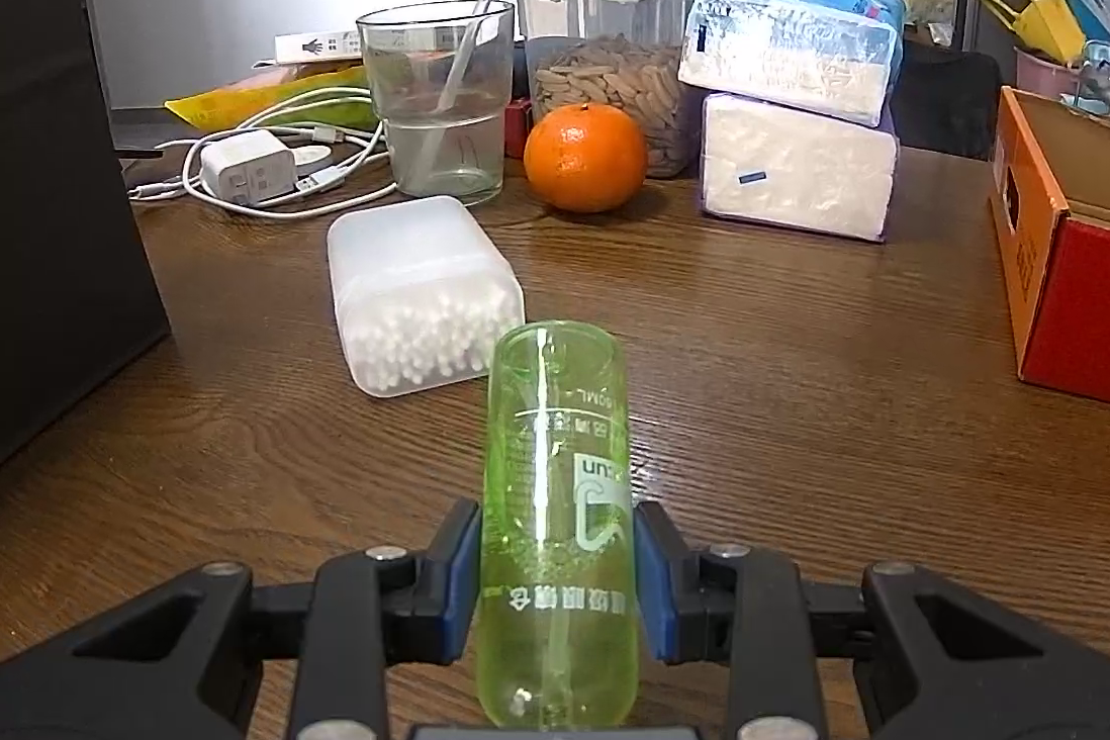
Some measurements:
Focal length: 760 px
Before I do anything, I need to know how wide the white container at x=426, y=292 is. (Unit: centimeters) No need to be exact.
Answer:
6
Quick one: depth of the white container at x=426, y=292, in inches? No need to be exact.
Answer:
10
